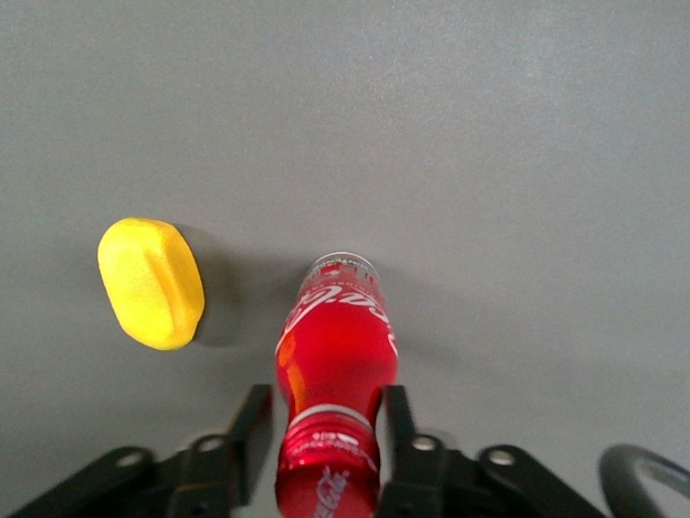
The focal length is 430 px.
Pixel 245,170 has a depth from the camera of 26.0 cm.
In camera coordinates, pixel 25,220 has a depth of 26.4 cm.
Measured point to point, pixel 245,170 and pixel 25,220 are 13.9 cm apart.
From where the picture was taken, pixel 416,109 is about 25.4 cm away.
